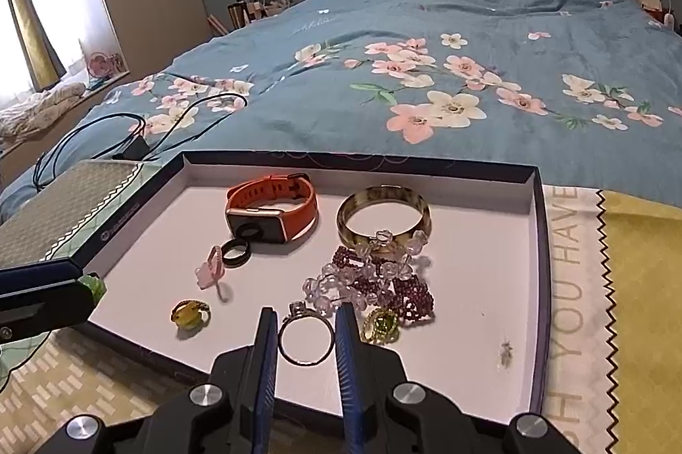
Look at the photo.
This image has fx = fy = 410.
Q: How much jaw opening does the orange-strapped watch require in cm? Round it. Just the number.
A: 6
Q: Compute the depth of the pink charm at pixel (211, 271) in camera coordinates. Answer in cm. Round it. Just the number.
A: 25
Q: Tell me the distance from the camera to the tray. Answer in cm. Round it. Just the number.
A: 23
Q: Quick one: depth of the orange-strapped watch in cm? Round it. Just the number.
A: 27
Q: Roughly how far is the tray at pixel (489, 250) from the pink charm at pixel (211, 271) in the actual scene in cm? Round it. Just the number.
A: 17
